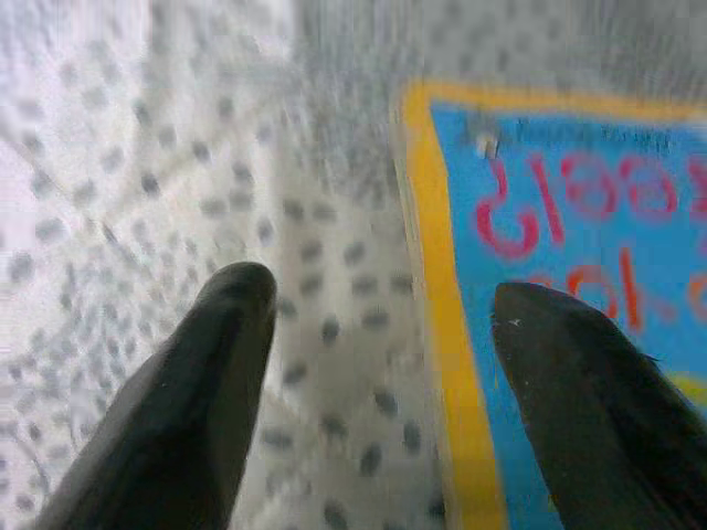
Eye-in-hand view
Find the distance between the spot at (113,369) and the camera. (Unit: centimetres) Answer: About 12.7cm
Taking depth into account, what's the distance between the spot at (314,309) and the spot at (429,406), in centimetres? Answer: About 4.4cm
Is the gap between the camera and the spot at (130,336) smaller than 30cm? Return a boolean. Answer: True
